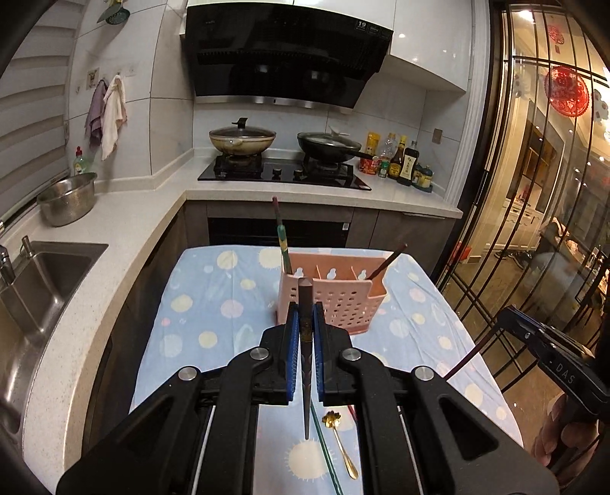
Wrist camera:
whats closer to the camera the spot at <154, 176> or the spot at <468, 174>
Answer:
the spot at <154, 176>
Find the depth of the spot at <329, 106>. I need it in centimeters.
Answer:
115 centimetres
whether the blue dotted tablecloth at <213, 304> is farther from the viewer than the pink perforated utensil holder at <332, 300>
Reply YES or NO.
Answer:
YES
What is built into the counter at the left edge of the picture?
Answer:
A metal sink
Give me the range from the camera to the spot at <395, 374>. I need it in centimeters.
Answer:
7 centimetres
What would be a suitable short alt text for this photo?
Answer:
A black gripper holds a thin stick over a table with a pink holder in a kitchen.
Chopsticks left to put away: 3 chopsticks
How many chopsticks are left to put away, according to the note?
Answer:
There are 3 chopsticks left to put away.
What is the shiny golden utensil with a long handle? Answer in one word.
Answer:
Spoon
